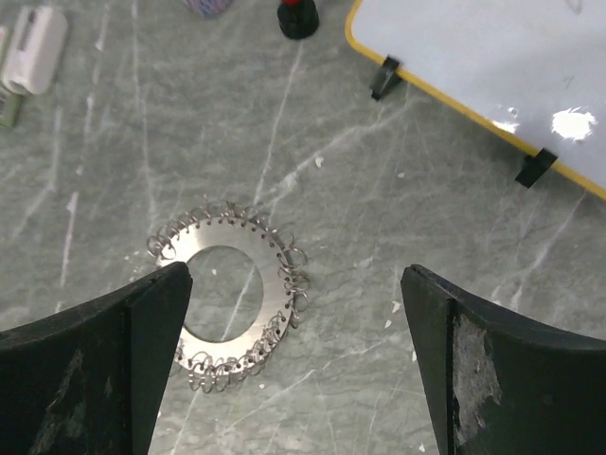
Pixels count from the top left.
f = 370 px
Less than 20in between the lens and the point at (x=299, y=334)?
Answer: yes
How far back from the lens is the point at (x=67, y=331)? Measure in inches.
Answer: 3.2
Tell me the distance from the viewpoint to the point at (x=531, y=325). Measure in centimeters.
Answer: 8.3
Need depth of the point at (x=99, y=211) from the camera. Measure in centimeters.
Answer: 37.9
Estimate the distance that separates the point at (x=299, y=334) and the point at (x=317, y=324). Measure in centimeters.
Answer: 1.7
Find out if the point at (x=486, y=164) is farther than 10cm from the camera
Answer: yes
